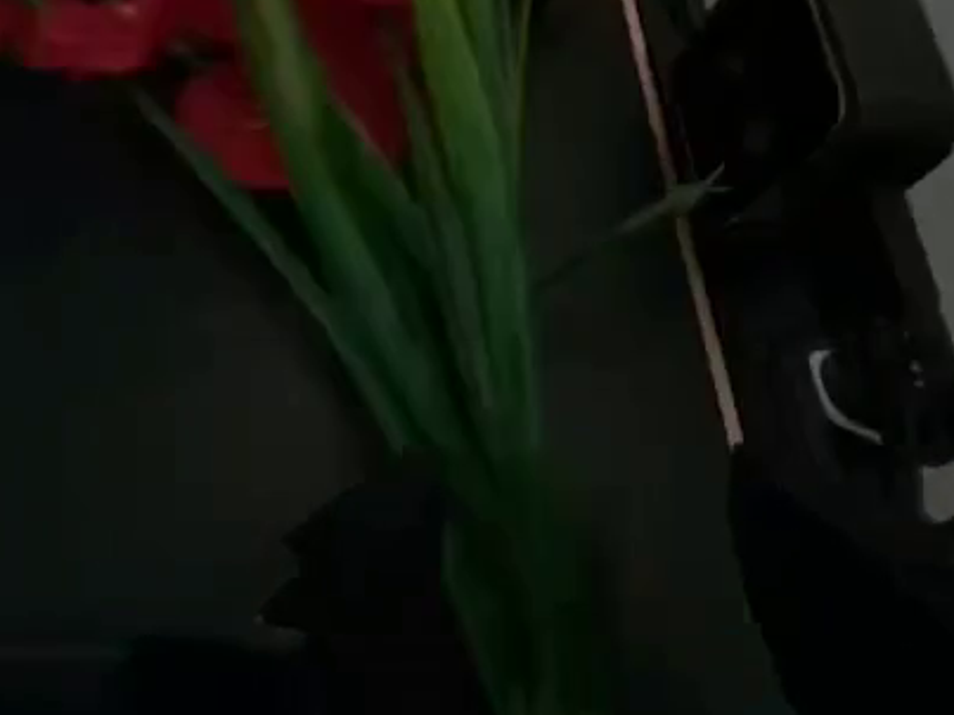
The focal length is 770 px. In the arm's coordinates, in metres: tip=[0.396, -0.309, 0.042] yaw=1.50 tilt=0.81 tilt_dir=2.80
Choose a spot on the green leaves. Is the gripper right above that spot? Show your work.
Green leaves: at (446, 342)
Going straight down, the gripper lands at: (557, 506)
Offset right in the picture ≈ -0.020 m
Offset up in the picture ≈ 0.026 m
Picture right, in the arm's axes = (cos(yaw), sin(yaw)) = (cos(1.50), sin(1.50)) = (0.071, 0.997)
Picture up, in the arm's axes = (-sin(yaw), cos(yaw)) = (-0.997, 0.071)
Move = offset right * picture right + offset up * picture up = -0.020 * (0.071, 0.997) + 0.026 * (-0.997, 0.071) = (-0.027, -0.018) m
Goal = tip + move = (0.396, -0.309) + (-0.027, -0.018) = (0.369, -0.327) m
Length of the move = sqrt((-0.027)^2 + (-0.018)^2) = 0.032 m
Lined up (within 0.02 m)? 0.032 >= 0.02, so no
